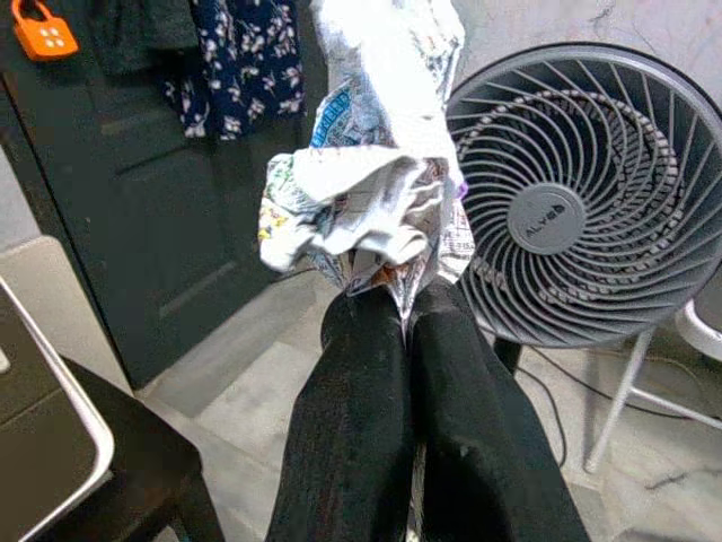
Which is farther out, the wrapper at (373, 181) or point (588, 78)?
Point (588, 78)
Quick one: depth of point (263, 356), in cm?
110.0 cm
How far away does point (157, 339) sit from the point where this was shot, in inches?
39.7 in
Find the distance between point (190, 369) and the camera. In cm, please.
107.0 cm
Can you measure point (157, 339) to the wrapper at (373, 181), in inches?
41.4 in
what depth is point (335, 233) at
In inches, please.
3.0 in
